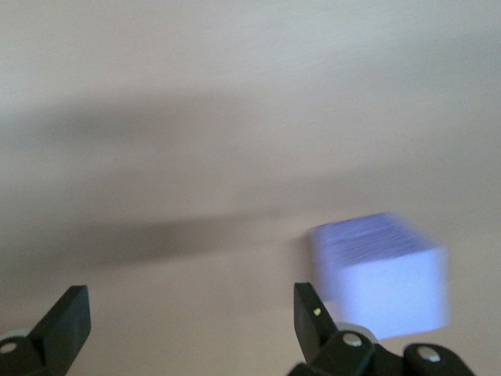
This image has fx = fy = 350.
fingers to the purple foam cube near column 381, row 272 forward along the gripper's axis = 4.9cm
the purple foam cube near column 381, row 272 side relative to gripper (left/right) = Right
